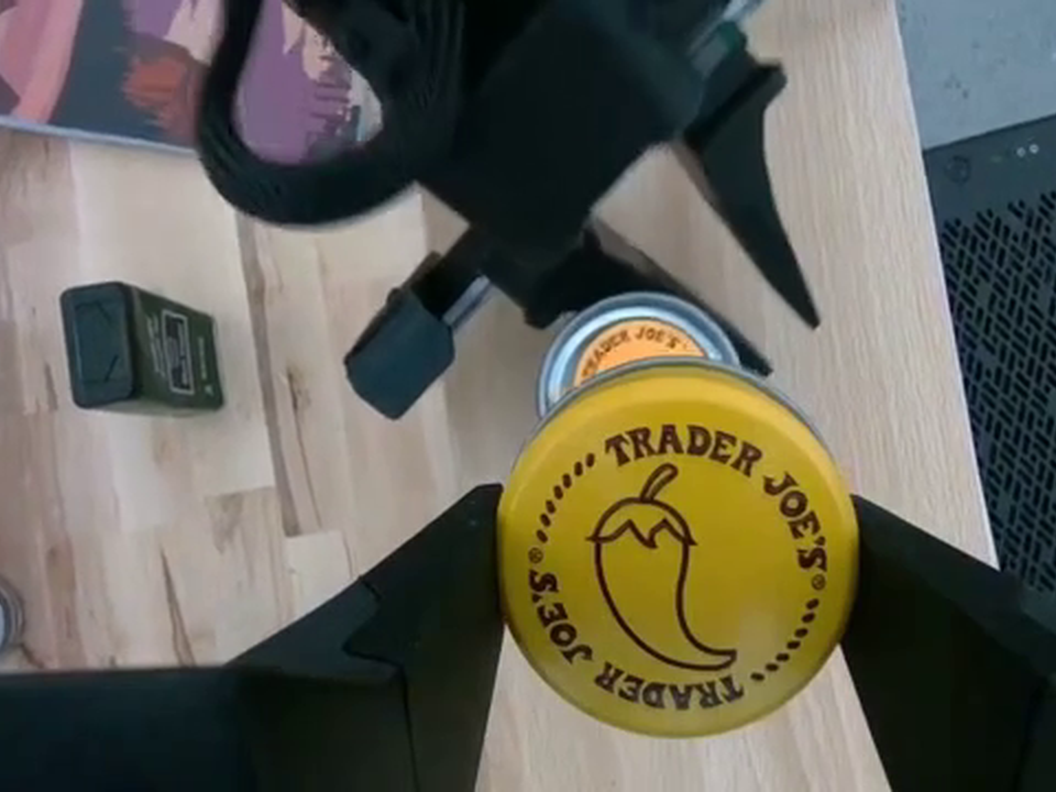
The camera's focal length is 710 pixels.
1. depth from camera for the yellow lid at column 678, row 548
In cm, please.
About 8.8 centimetres from the camera.
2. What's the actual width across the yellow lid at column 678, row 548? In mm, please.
My estimate is 47 millimetres.
